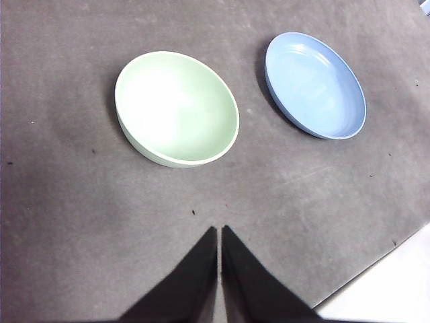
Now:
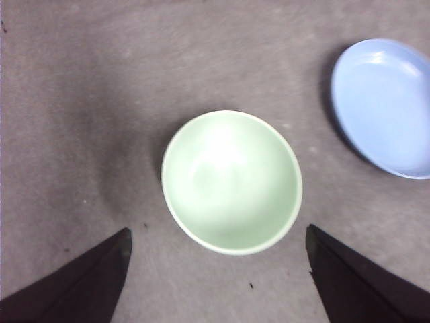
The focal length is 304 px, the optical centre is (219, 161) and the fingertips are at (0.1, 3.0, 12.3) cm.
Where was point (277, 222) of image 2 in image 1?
[216, 149]
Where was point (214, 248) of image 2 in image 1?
[157, 154]
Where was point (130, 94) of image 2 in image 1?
[85, 40]
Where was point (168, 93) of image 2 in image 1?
[122, 45]
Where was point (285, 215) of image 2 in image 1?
[224, 143]
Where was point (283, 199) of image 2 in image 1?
[223, 132]
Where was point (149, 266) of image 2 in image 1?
[95, 186]
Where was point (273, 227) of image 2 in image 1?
[213, 152]
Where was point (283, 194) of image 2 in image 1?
[222, 128]
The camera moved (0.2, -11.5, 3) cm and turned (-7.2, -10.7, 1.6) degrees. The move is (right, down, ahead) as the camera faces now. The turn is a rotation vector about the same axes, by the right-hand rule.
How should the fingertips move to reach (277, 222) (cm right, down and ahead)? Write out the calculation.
Match in image 1: (216, 149)
Lens distortion: small
With the camera's turn undone = (216, 149) rotated by (7.2, 10.7, -1.6) degrees = (273, 109)
Disparity in y = 109 - 222 = -113 px
Pixels from centre = 109 - 161 = -52 px
Depth = (focal length * move down - pixels from centre * move ahead) / disparity = (304 * (-11.5) - (-52) * 3) / (-113) = (-3496 - (-156)) / (-113) = -3340 / (-113) = 29.6 cm
Right of the camera = (x - centre x) * depth / focal length = (277 - 219) * 29.6 / 304 = 5.6 cm
Down from the camera = (y - centre y) * depth / focal length = (222 - 161) * 29.6 / 304 = 5.9 cm
From the fingertips = (right, down, depth) - fingertips = (5.6, 5.9, 29.6) - (0.1, 3.0, 12.3) = (5.5, 2.9, 17.3) cm
Would the fingertips close on that exact spot? no
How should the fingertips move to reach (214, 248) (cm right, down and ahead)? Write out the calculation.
Match in image 1: (157, 154)
Lens distortion: small
With the camera's turn undone = (157, 154) rotated by (7.2, 10.7, -1.6) degrees = (214, 117)
Disparity in y = 117 - 248 = -131 px
Pixels from centre = 117 - 161 = -44 px
Depth = (focal length * move down - pixels from centre * move ahead) / disparity = (304 * (-11.5) - (-44) * 3) / (-131) = (-3496 - (-132)) / (-131) = -3364 / (-131) = 25.7 cm
Right of the camera = (x - centre x) * depth / focal length = (214 - 219) * 25.7 / 304 = -0.4 cm
Down from the camera = (y - centre y) * depth / focal length = (248 - 161) * 25.7 / 304 = 7.4 cm
From the fingertips = (right, down, depth) - fingertips = (-0.4, 7.4, 25.7) - (0.1, 3.0, 12.3) = (-0.5, 4.4, 13.4) cm
Would the fingertips close on that exact spot? no
